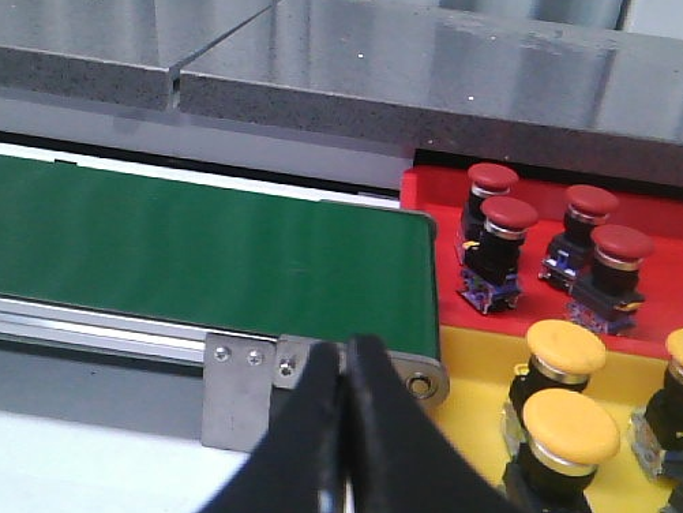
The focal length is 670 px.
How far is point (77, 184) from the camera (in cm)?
42.8
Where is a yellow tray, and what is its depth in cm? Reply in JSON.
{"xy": [481, 359], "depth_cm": 40.3}
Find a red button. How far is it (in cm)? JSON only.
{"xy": [509, 213], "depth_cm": 44.2}
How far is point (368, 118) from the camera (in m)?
0.59
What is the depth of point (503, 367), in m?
0.40
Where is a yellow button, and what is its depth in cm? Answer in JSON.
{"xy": [566, 422], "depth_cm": 27.3}
